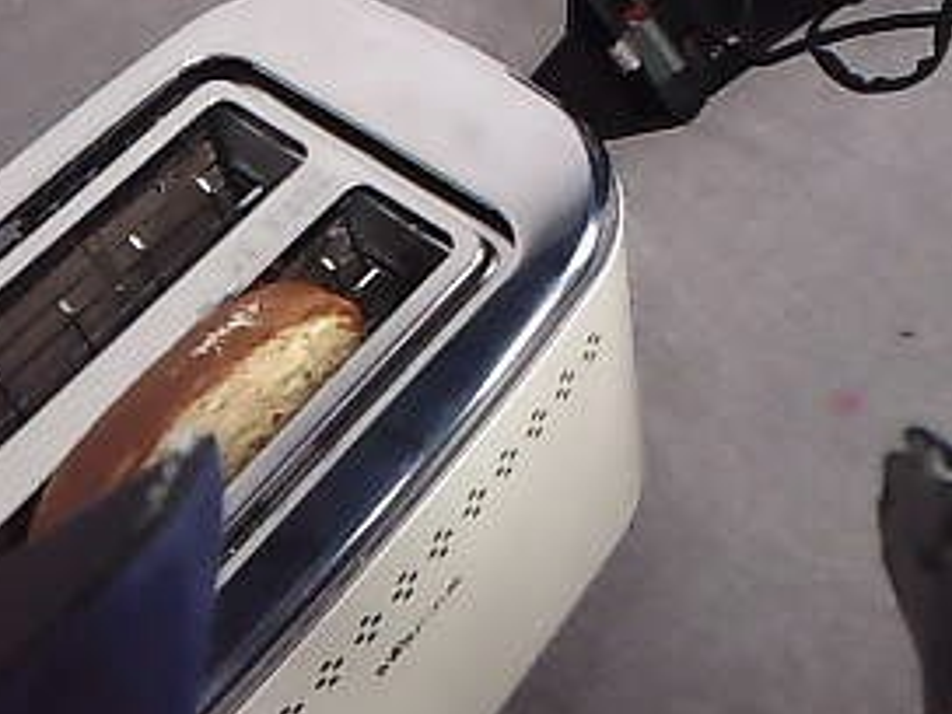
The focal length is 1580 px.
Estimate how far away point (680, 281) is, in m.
0.612
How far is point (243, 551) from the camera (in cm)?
36.2
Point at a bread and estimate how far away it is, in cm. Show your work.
Position in the image: (232, 383)
Edge pixels: (147, 371), (243, 467)
Size in the image = √((243 - 147)² + (467 - 371)²) = 136 px
Actual size ≈ 3.3 cm
Depth = focal length · actual size / size in the image = 1580 · 3.3 / 136 = 38.3 cm
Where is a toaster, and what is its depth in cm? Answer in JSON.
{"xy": [418, 530], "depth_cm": 37.9}
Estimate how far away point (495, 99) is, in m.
0.439
